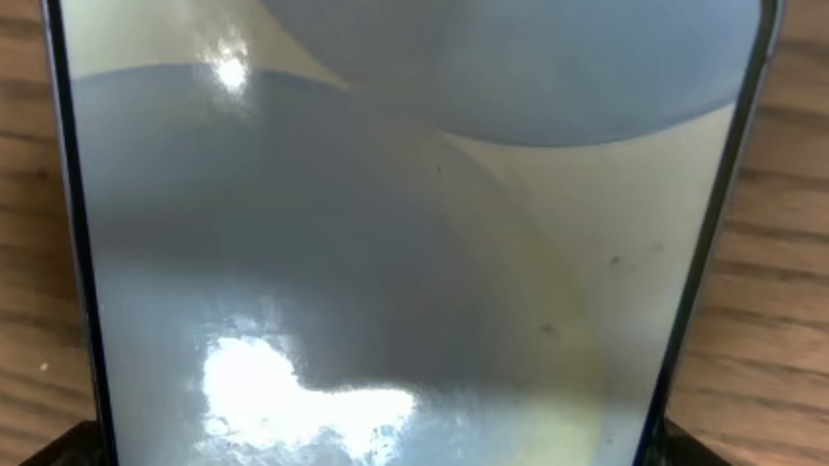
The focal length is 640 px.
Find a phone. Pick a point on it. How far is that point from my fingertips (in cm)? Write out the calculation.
Where the fingertips would meet: at (342, 459), depth ≈ 9.5 cm
Phone: at (407, 103), depth ≈ 7.0 cm
Ahead = object depth - fingertip depth = 7.0 - 9.5 = -2.5 cm
Right of the fingertips ≈ 0.7 cm
Down from the fingertips ≈ -4.8 cm
Total distance = √(ahead² + right² + down²) = √((-2.5)² + 0.7² + (-4.8)²) = 5.5 cm
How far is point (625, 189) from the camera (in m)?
0.07
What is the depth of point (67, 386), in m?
0.10
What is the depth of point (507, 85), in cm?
6.9
